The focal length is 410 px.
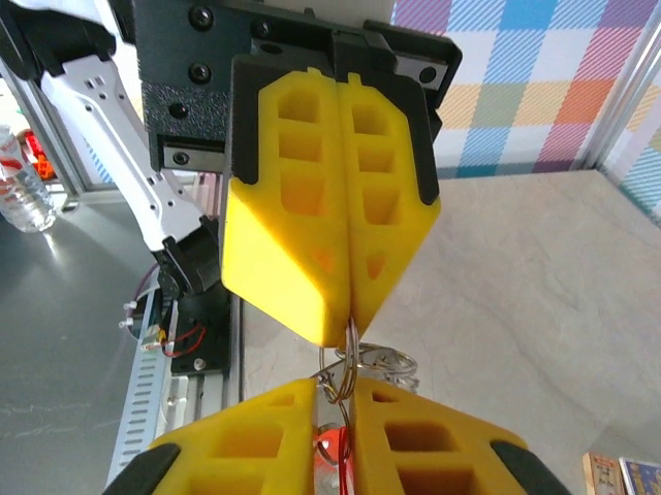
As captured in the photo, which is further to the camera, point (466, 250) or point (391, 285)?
point (466, 250)

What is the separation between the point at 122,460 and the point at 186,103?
431 mm

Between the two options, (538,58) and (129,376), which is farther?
(538,58)

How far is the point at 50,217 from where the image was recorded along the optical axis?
2.172 ft

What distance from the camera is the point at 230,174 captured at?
8.5cm

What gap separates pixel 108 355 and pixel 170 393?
10.3 cm

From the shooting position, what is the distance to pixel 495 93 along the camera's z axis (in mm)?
734

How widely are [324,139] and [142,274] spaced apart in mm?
577

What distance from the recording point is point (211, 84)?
0.120m

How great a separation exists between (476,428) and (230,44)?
0.111 metres

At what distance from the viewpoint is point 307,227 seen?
3.33 inches

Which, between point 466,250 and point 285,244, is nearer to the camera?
point 285,244

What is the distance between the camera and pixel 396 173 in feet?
0.318

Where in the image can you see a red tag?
[341, 454]

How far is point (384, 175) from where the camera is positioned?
96 millimetres

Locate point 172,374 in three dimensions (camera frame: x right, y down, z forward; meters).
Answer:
(-0.182, 0.150, 0.481)

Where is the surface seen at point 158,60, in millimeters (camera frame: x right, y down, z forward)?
(-47, -53, 112)

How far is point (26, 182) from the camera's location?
60.8 cm
